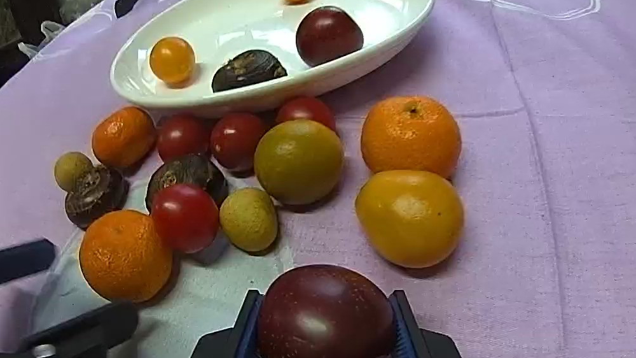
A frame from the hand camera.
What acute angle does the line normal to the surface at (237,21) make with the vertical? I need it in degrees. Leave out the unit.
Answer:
7
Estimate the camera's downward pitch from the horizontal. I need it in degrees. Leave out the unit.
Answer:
45
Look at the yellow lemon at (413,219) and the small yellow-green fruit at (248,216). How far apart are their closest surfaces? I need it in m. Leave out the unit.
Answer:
0.037
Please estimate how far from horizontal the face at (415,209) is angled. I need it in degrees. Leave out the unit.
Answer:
18
